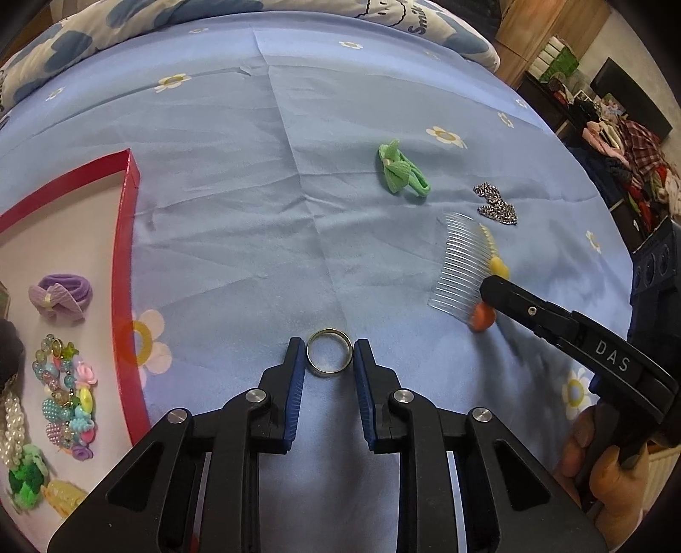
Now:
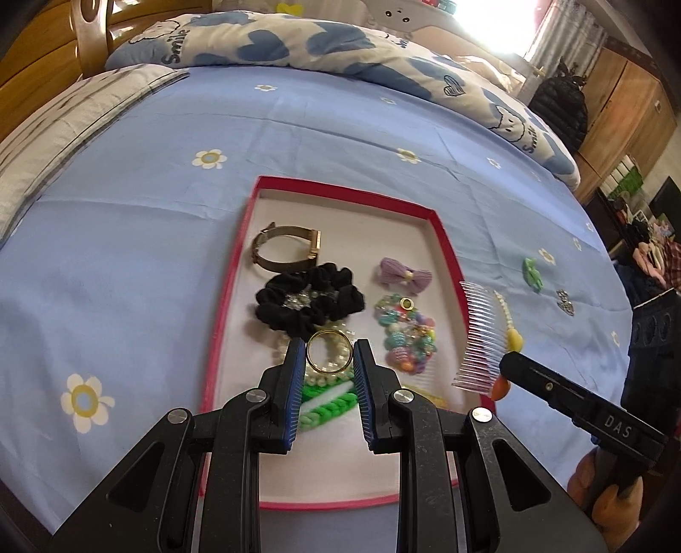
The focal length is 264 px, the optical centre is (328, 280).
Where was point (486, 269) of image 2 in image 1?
[263, 198]
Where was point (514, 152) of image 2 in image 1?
[397, 35]
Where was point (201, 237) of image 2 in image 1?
out of view
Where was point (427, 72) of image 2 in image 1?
out of view
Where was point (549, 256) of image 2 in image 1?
[450, 135]
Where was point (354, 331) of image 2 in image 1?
[30, 401]
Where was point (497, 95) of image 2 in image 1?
out of view
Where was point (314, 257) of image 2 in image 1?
out of view
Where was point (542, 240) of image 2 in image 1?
[435, 116]
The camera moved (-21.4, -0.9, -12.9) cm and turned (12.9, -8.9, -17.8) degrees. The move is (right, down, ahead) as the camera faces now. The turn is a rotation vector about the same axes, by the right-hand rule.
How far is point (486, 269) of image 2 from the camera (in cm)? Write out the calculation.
In image 1: (263, 198)
Lens distortion: too large to triangulate
Depth ≈ 30.2 cm
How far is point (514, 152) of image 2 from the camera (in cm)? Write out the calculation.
In image 1: (397, 35)
Lens distortion: too large to triangulate
Depth ≈ 67.5 cm
